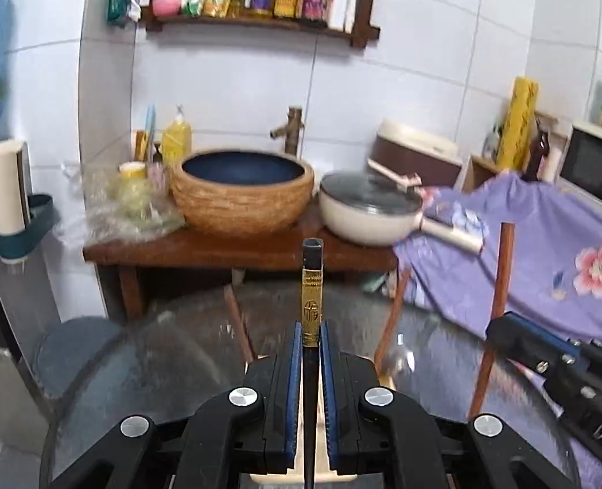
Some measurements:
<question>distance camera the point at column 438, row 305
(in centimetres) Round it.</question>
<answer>85 cm</answer>
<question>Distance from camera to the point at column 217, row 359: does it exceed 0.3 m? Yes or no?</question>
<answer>yes</answer>
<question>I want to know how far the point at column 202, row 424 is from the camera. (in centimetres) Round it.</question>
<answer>7 cm</answer>
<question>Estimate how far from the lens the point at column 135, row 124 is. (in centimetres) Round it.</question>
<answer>105 cm</answer>
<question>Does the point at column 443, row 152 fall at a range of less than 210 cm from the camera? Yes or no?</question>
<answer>yes</answer>
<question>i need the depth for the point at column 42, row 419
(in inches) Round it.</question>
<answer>26 in</answer>
